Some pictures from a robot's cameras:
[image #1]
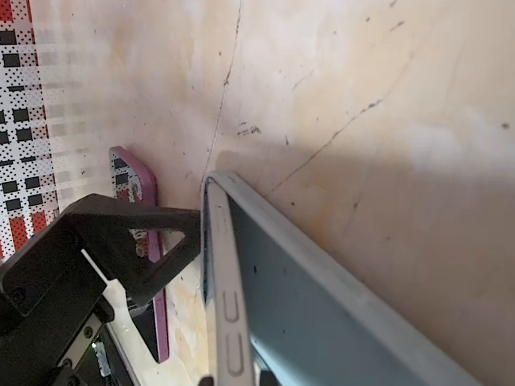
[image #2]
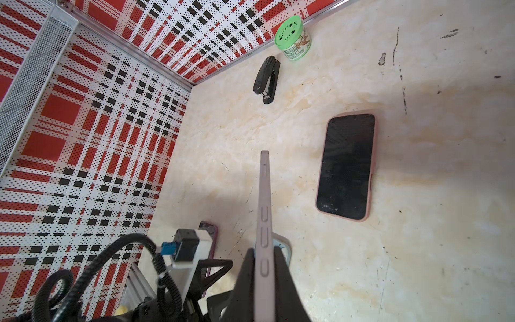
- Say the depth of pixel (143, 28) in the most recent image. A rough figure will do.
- 61 cm.
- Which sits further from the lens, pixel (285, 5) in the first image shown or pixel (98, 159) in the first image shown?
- Pixel (98, 159) in the first image shown.
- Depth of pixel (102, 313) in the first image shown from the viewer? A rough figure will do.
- 23 cm.
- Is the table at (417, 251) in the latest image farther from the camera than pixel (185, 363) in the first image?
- No.
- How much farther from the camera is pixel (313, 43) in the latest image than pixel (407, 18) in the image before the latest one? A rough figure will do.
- 31 cm.
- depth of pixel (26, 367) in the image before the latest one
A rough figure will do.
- 17 cm.
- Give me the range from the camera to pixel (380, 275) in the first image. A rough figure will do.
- 12 cm.
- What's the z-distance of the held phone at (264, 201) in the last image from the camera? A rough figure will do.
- 11 cm.
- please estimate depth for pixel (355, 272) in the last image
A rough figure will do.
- 23 cm.
